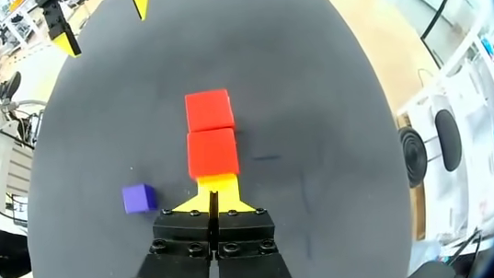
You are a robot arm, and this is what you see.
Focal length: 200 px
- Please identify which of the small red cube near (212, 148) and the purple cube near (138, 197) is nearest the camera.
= small red cube
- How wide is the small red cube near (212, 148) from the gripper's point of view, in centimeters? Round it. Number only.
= 3
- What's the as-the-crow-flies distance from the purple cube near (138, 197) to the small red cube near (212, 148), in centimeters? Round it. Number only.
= 13
